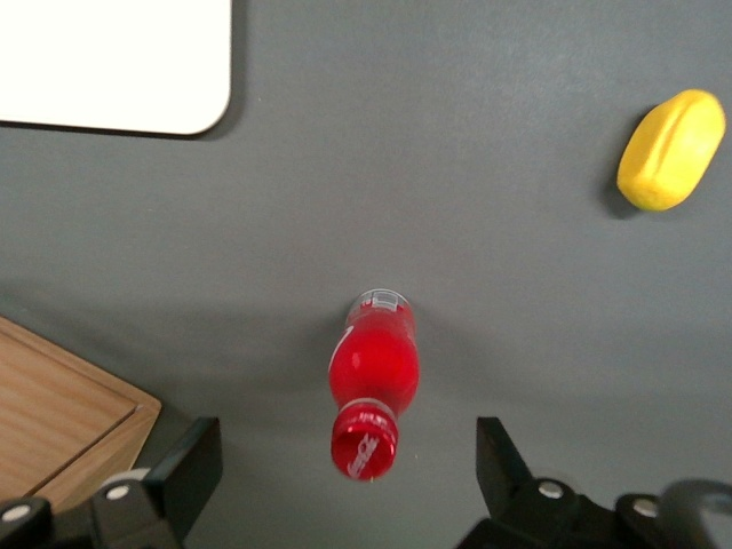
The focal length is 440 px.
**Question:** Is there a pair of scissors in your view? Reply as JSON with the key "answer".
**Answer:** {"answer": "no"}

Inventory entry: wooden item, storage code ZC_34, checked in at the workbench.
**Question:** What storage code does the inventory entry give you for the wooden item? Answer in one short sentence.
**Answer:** The storage code is ZC_34.

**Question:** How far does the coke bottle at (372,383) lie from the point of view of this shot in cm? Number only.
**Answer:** 22.0

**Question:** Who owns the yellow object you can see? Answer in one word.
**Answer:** Unknown

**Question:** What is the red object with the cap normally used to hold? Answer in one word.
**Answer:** Drink

